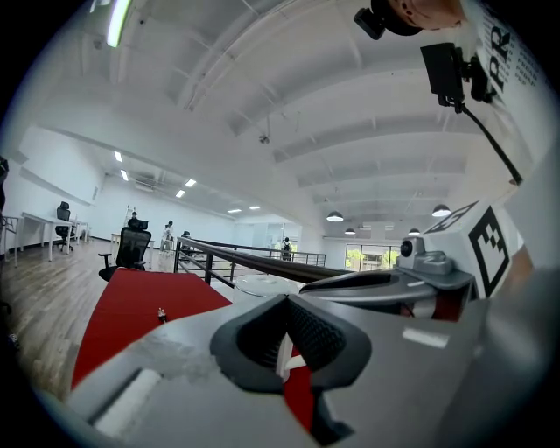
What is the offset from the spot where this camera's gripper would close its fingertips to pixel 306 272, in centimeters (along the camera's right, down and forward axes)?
(8.5, 11.6, 37.1)

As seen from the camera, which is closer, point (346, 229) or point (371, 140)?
point (371, 140)

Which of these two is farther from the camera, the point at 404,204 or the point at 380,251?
the point at 380,251

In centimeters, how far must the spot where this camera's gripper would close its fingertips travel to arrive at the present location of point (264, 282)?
15.3

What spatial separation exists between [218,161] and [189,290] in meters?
2.448

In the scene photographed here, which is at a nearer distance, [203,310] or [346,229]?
[203,310]

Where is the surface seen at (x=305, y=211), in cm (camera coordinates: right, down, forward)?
(89.6, -61.8, 490.3)

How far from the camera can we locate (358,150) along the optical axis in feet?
8.656

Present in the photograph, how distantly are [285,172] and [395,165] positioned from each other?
3.146m

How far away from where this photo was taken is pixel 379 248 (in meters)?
4.914

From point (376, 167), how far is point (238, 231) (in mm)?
5467

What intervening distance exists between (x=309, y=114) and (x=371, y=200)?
137.51 inches

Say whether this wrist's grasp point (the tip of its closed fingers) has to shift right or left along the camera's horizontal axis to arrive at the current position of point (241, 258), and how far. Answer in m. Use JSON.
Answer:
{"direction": "left", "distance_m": 0.233}

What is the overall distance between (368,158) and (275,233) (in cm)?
395.9

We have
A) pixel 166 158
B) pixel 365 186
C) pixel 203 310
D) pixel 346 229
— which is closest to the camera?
pixel 203 310

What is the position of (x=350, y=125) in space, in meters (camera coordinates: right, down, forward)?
(1.366, -2.046, 2.081)

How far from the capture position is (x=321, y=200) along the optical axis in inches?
201.85

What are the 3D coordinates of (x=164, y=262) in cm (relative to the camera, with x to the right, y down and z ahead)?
(-352.5, 106.3, 315.2)

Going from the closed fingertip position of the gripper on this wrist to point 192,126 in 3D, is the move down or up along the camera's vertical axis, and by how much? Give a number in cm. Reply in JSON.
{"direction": "up", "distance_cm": 185.4}

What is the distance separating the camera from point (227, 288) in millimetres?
2438

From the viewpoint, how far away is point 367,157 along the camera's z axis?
273.7 cm

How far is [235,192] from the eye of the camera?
2.754 m

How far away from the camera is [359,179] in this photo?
11.060 ft

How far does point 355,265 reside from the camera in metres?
5.212

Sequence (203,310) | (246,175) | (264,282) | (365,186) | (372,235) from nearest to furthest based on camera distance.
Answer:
1. (264,282)
2. (203,310)
3. (246,175)
4. (365,186)
5. (372,235)

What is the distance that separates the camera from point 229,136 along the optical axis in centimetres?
235.1

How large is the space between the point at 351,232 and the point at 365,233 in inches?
28.03
